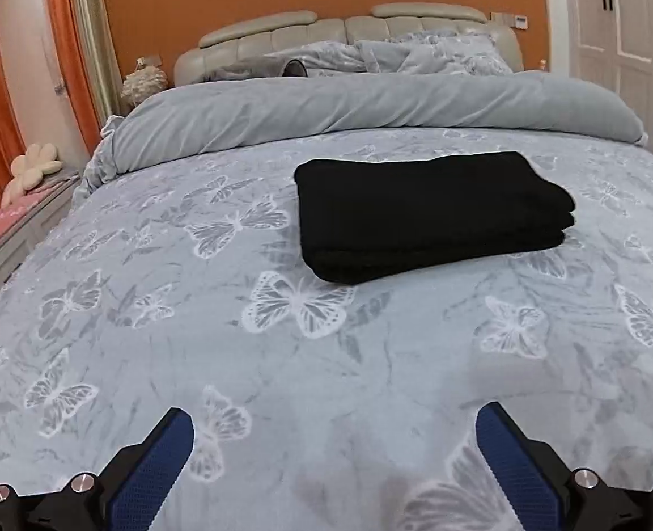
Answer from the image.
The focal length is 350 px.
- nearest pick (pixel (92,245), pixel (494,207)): pixel (494,207)
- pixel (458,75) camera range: 83.0 cm
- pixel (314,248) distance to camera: 32.0 cm
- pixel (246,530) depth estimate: 15.8 cm
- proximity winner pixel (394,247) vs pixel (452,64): pixel (394,247)
